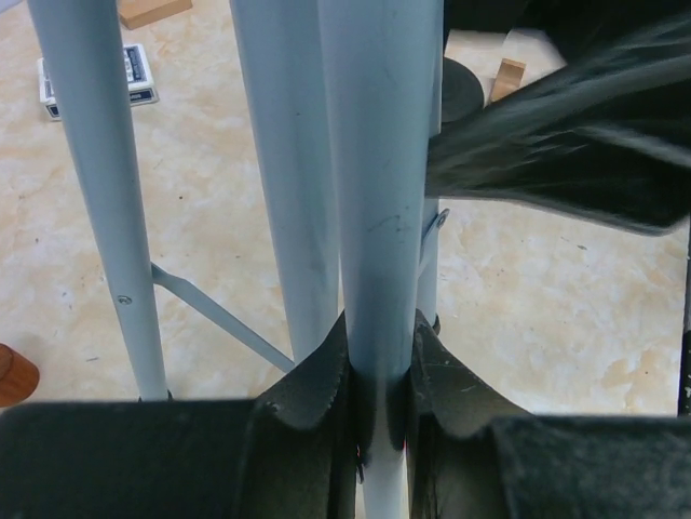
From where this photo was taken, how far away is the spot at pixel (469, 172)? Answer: 8.9 cm
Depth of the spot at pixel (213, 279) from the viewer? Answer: 34.1 cm
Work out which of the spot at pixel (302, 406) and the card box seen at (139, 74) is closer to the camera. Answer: The spot at pixel (302, 406)
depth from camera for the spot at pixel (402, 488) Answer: 12.3 cm
